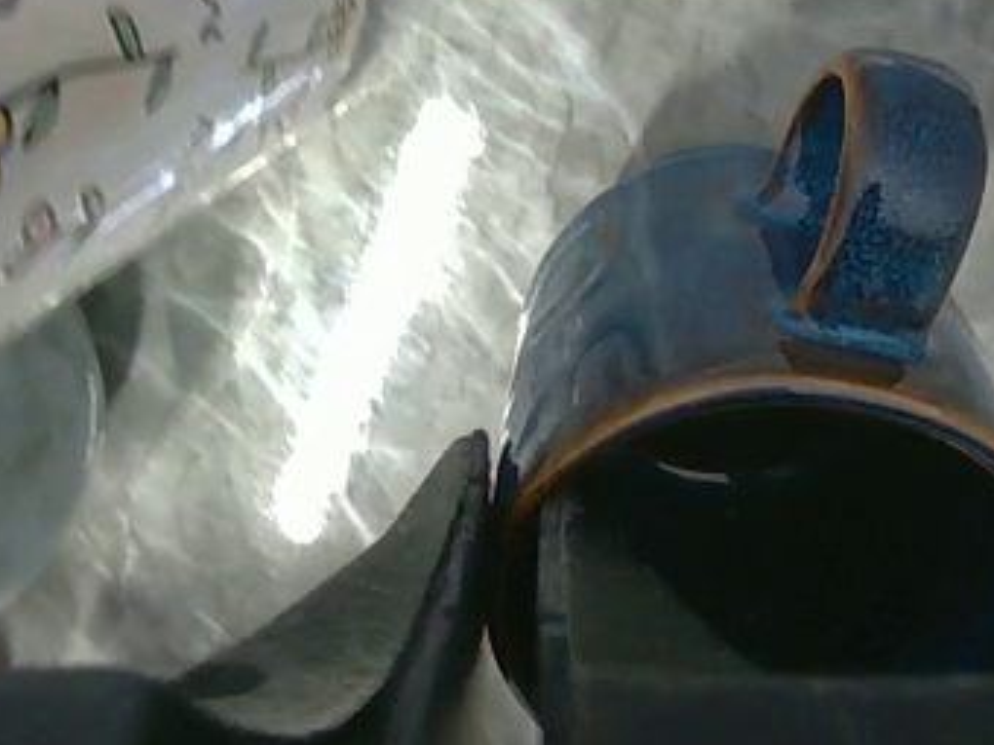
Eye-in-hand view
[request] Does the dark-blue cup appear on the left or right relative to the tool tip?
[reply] Hmm, right.
